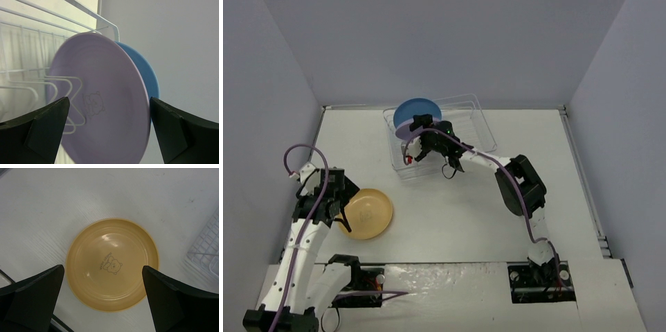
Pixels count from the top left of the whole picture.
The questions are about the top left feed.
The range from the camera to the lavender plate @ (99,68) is 17.0cm.
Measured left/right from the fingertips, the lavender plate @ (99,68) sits 1.2cm left.
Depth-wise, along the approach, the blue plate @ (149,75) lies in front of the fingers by 7.0cm.
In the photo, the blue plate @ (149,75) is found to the right of the gripper.
